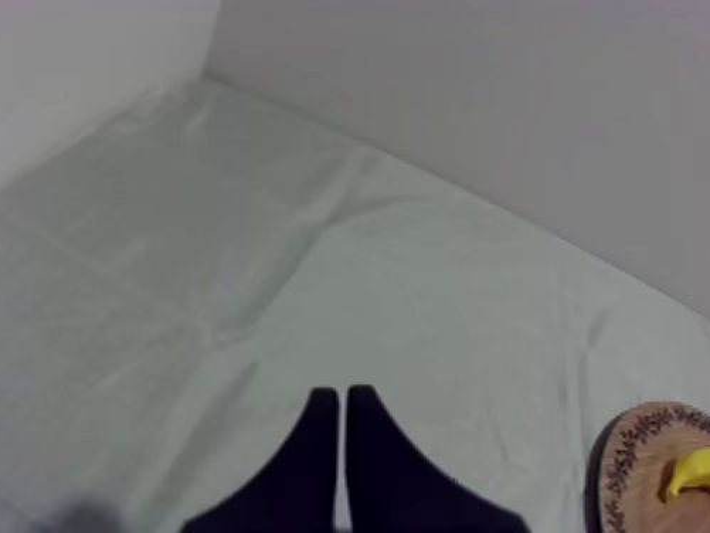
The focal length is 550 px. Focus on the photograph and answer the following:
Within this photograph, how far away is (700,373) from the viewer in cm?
54.5

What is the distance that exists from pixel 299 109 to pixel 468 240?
279 millimetres

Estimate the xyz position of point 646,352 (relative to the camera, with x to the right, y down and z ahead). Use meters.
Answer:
(0.323, 0.093, 0.538)

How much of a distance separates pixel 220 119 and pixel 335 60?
0.160 meters

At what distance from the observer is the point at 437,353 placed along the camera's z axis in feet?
1.413

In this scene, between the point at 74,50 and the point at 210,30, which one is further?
the point at 210,30

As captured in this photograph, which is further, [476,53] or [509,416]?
[476,53]

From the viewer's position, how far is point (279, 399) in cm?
35.1

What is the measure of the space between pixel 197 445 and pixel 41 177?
31.0 cm

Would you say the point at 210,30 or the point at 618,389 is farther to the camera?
the point at 210,30

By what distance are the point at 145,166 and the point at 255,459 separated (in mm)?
331

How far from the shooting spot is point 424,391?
1.296ft

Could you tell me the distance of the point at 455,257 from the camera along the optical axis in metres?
0.548

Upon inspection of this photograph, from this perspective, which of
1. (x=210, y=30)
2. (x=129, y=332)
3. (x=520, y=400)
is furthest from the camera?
(x=210, y=30)

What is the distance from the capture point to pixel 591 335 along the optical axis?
52.3cm

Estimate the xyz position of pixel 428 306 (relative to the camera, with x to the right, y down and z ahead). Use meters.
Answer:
(0.064, 0.035, 0.475)

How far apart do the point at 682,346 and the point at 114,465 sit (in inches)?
24.12

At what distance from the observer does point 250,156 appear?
580 mm

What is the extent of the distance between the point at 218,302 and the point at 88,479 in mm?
175

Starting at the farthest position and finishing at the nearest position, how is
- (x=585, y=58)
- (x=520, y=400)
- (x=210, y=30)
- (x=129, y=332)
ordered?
1. (x=210, y=30)
2. (x=585, y=58)
3. (x=520, y=400)
4. (x=129, y=332)

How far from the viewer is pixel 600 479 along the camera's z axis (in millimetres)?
359

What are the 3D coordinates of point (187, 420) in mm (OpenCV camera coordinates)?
(-102, 94, 316)

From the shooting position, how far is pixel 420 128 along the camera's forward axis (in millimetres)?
658
